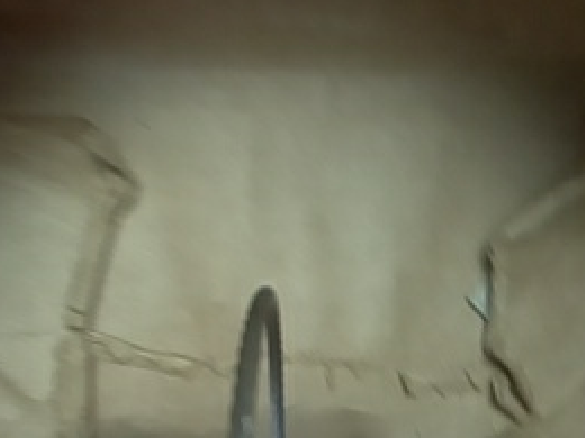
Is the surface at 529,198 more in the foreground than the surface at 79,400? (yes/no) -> no
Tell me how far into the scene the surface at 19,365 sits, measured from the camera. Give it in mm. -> about 164 mm
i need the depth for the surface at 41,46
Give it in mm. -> about 175 mm
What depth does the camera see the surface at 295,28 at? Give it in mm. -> about 187 mm
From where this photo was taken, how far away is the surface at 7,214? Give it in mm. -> about 170 mm
